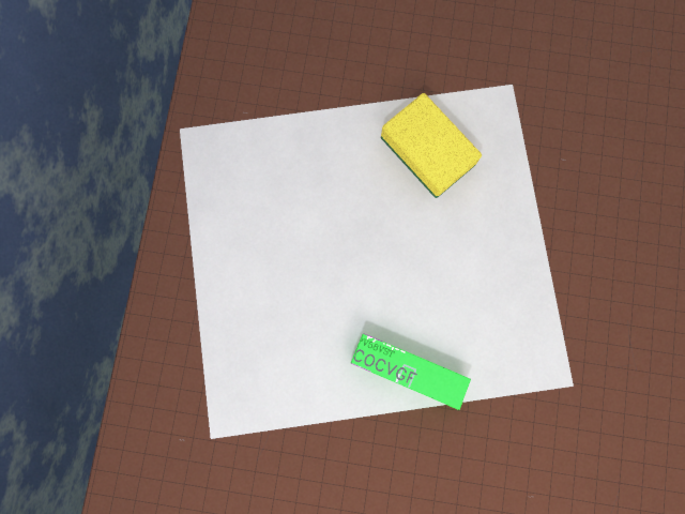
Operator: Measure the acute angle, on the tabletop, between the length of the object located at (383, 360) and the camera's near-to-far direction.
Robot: roughly 67 deg
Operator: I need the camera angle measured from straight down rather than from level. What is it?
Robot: roughly 10 deg
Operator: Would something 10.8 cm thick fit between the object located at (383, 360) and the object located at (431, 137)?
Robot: yes
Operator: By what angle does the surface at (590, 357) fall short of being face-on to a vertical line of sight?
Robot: roughly 0 deg
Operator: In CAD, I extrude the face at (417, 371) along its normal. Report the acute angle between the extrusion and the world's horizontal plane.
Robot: roughly 90 deg
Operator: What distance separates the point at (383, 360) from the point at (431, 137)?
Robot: roughly 22.0 cm
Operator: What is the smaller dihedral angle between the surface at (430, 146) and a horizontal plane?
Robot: roughly 0 deg
